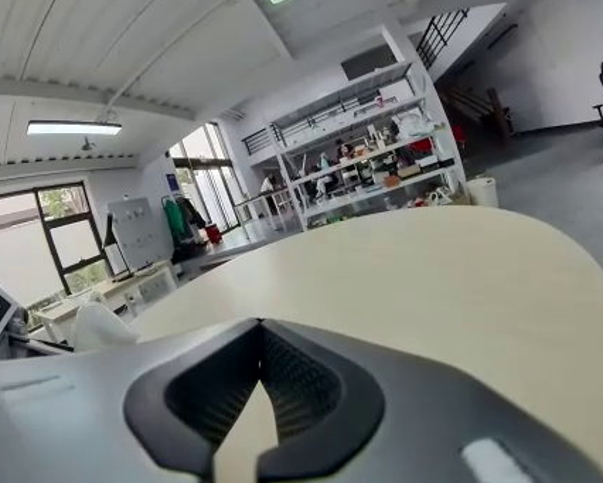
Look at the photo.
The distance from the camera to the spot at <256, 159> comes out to 5.56 m.
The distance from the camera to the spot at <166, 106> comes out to 2.31 m.
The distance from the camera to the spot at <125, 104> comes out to 1.68 m.
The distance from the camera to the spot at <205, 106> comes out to 2.77 m.
